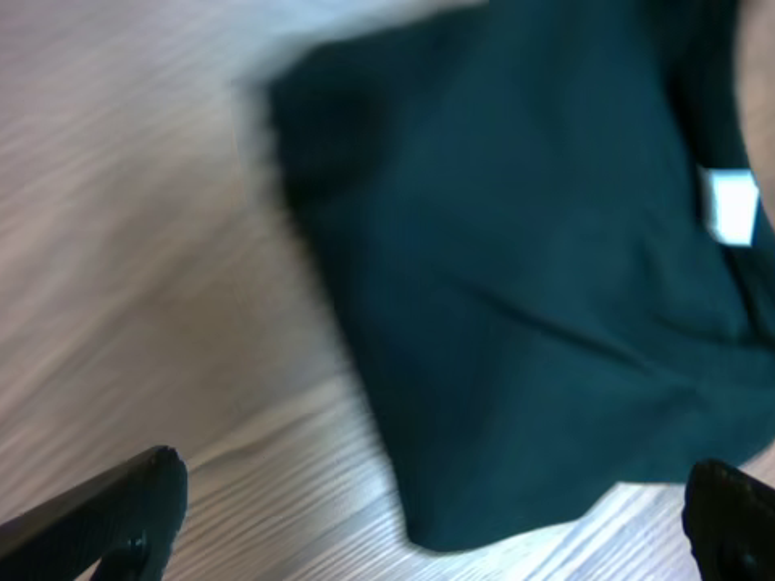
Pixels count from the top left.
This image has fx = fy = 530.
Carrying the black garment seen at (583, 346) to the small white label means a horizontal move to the right in the frame.
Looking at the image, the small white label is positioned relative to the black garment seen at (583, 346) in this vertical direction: up.
